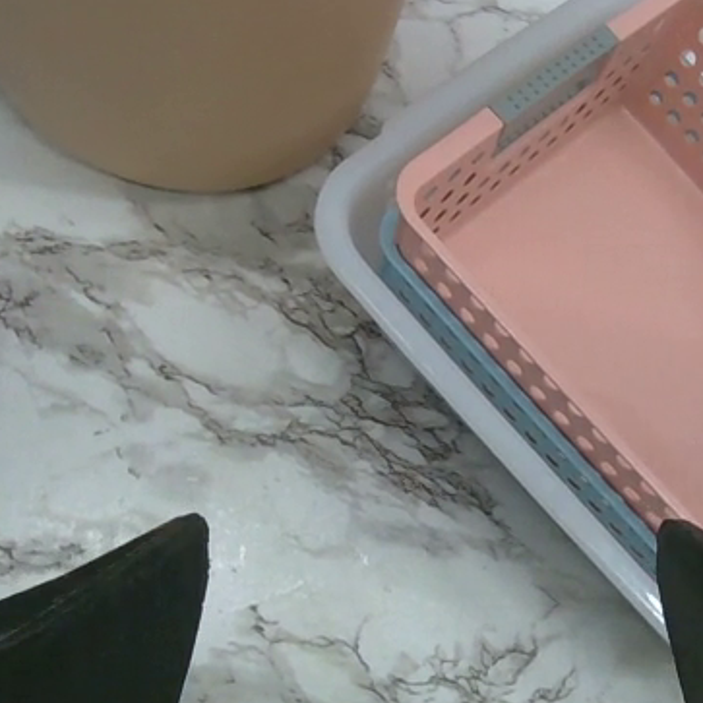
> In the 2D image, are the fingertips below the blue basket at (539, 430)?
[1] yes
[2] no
1
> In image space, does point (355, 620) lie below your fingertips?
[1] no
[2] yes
2
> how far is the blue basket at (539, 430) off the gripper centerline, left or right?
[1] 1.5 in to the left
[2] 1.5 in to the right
2
